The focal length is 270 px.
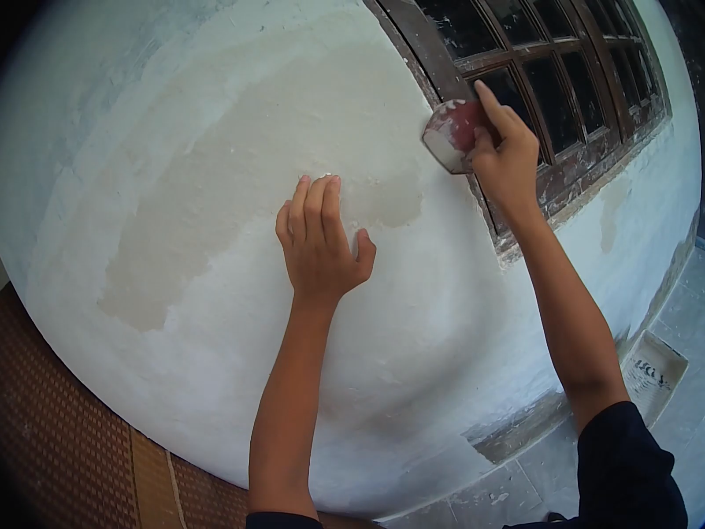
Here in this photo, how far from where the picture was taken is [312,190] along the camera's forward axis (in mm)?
271

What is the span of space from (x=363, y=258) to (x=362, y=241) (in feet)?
0.069

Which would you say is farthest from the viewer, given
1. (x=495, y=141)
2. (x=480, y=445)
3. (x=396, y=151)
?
(x=480, y=445)

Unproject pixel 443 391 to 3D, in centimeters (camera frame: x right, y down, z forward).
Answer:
(18.8, 26.7, 50.1)

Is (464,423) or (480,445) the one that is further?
(480,445)

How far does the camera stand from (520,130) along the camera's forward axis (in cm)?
19.6

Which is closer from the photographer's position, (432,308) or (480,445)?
(432,308)

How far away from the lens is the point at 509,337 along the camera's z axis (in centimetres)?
47.1

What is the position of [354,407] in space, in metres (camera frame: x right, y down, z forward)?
(0.000, 0.277, 0.475)

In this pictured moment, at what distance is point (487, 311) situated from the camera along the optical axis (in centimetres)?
42.4

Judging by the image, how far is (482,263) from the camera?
38.3cm

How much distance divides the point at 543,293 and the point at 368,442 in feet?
1.702

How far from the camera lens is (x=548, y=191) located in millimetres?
391

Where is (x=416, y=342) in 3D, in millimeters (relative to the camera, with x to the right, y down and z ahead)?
(104, 128, 424)

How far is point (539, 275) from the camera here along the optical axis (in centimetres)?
23.4

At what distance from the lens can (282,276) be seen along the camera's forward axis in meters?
0.345

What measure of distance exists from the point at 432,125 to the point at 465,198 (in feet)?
0.379

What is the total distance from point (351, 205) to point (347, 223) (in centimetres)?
2.3

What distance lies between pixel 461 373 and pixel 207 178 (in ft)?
1.794

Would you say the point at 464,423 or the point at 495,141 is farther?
the point at 464,423

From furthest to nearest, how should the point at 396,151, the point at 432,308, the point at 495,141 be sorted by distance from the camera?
the point at 432,308, the point at 396,151, the point at 495,141

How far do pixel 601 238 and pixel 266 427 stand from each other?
0.728 m

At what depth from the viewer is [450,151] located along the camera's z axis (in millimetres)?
293
